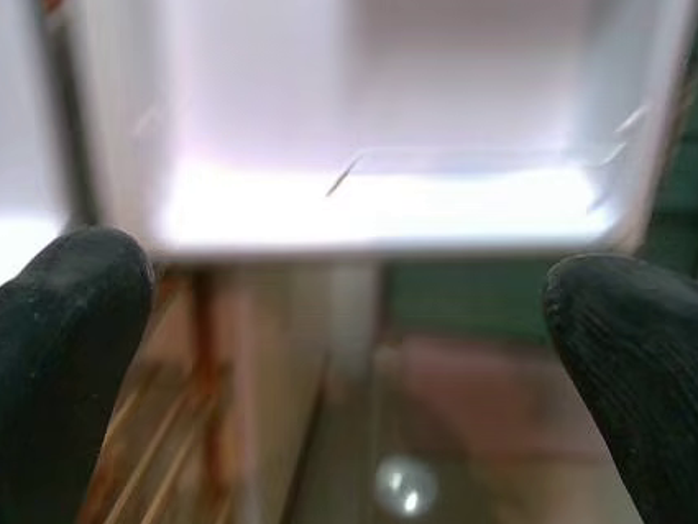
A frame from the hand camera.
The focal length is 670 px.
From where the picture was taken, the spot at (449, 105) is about 43.9 centimetres away.
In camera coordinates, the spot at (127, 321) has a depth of 8.7 centimetres.
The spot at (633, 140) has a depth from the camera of 44.1 centimetres.
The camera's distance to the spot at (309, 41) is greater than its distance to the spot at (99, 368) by 33.8 centimetres.
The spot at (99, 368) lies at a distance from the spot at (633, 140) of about 43.0 centimetres.
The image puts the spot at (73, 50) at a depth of 41.4 centimetres.
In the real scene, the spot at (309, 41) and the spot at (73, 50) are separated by 15.4 centimetres, point to point.
